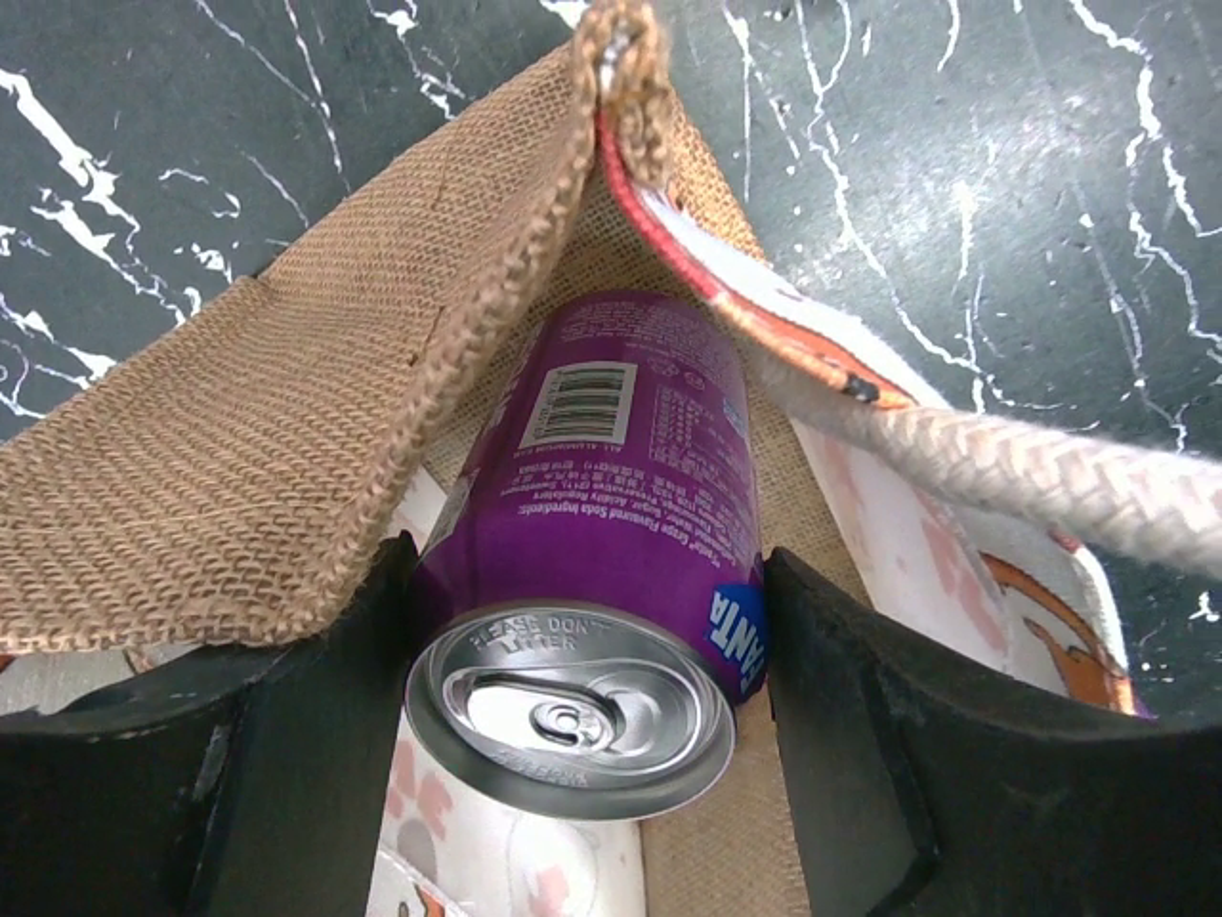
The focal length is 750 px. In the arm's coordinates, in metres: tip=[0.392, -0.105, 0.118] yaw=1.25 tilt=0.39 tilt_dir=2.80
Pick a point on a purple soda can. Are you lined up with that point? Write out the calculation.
Purple soda can: at (587, 593)
Where the gripper would land: (587, 558)
Gap right in the image ~ 0.001 m
Gap up in the image ~ 0.019 m (measured parallel to the ground, though from here the point appears below the landing spot)
Image right, in the arm's axes = (cos(yaw), sin(yaw)) = (cos(1.25), sin(1.25)) = (0.315, 0.949)
Image up, in the arm's axes = (-sin(yaw), cos(yaw)) = (-0.949, 0.315)
Move = gap right * image right + gap up * image up = 0.001 * (0.315, 0.949) + 0.019 * (-0.949, 0.315) = (-0.018, 0.007) m
Goal = tip + move = (0.392, -0.105) + (-0.018, 0.007) = (0.374, -0.098) m
Length of the move = sqrt((-0.018)**2 + 0.007**2) = 0.019 m
Lined up (within 0.02 m)? 0.019 < 0.02, so yes
